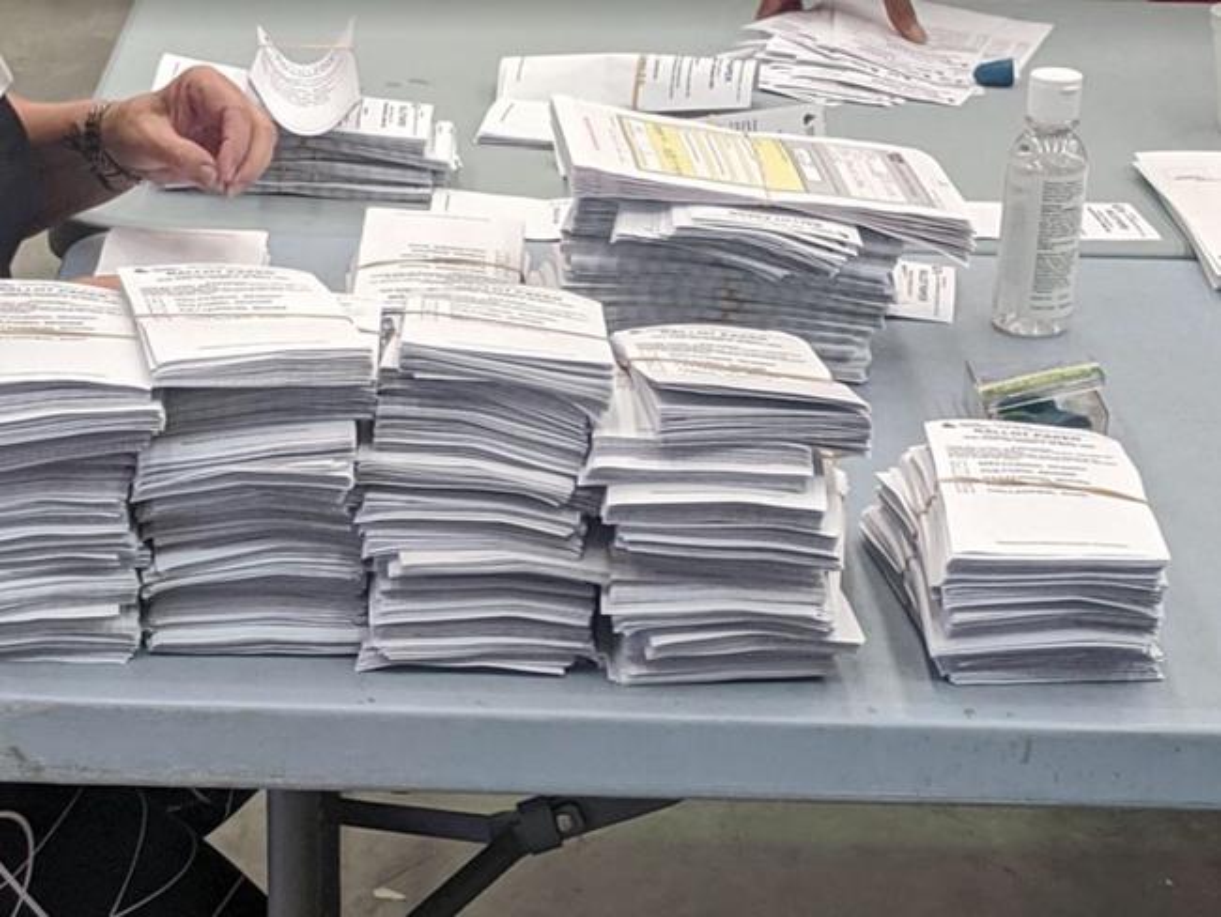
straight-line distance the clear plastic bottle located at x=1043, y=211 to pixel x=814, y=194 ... 0.6 ft
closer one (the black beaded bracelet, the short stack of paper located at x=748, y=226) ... The short stack of paper
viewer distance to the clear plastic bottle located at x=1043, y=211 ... 6.4 ft
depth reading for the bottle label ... 6.5 ft
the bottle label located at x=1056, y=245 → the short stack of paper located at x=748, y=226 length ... 0.8 ft
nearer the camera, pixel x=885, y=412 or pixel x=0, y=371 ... Pixel x=0, y=371
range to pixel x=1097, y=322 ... 6.7 ft
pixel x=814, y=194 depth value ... 6.2 ft
